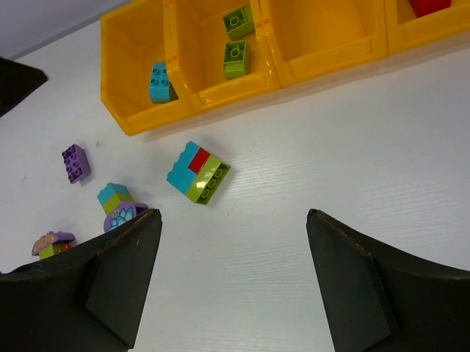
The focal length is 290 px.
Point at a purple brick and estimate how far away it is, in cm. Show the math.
Pixel: (77, 166)
Opposite edges: (65, 165), (86, 159)
Span in pixels = √((86 − 65)² + (165 − 159)²) = 22 px
Actual span ≈ 3.7 cm
Distance = focal length × actual span ÷ span in pixels = 290 × 3.7 ÷ 22 = 48.8 cm
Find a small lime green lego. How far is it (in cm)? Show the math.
Pixel: (237, 56)
Opposite edges: (224, 60), (250, 60)
Span in pixels = 250 − 224 = 26 px
Actual span ≈ 3.5 cm
Distance = focal length × actual span ÷ span in pixels = 290 × 3.5 ÷ 26 = 39.0 cm
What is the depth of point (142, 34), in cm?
45.8
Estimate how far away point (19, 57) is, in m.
0.655
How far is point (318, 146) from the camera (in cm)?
35.1
